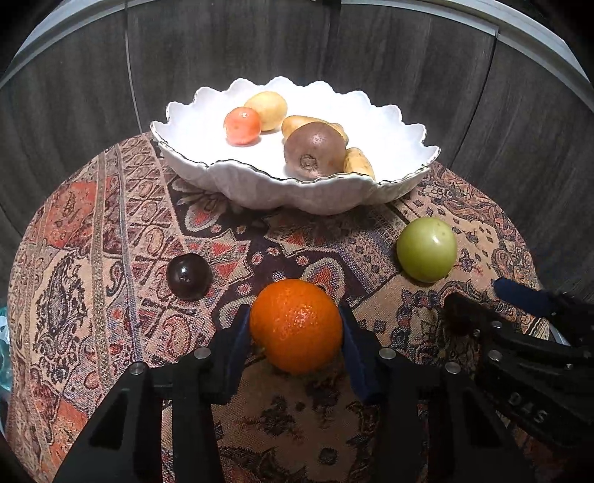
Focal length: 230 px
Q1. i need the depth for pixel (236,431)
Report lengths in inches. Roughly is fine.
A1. 3 inches

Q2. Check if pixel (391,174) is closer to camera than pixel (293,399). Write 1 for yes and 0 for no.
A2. 0

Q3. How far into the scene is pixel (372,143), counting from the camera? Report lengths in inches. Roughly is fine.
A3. 10 inches

